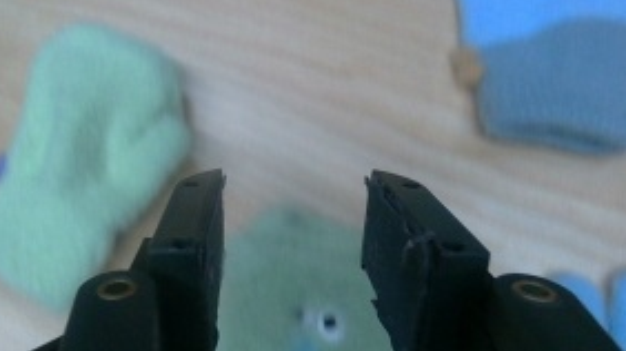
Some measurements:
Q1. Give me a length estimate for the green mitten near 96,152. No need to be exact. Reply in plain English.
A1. The span of the green mitten near 96,152 along its longest direction is 11 cm.

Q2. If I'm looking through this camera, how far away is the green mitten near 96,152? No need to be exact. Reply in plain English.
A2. The green mitten near 96,152 has a depth from the camera of 18 cm.

